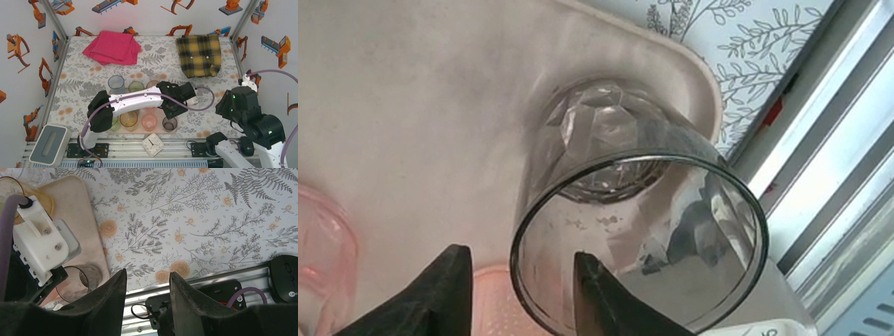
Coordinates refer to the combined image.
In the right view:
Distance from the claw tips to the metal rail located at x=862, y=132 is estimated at 0.168 meters.
